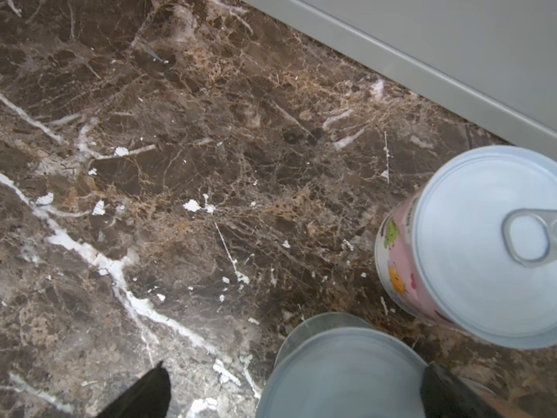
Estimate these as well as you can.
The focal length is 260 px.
How far should I advance the hand so its fingertips are level with the plastic lid near (x=511, y=247)? In cm, please. Leave out the unit. Answer: 3
Left/right offset of the plastic lid near (x=511, y=247) with respect to the end effector? In cm, please. Leave out the unit. Count right as positive. Answer: 9
wrist cam says up or down from the tool axis for the plastic lid near (x=511, y=247)? Answer: up
